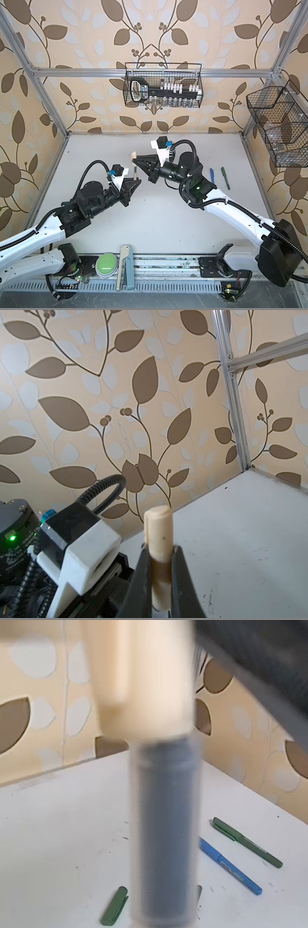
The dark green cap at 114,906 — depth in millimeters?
427 millimeters.
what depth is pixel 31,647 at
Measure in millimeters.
598 millimeters.
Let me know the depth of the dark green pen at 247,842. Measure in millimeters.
576 millimeters.
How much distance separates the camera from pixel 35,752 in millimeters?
674 millimeters.
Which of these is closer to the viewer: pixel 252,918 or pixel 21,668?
Pixel 252,918.
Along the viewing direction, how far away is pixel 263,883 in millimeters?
511 millimeters.
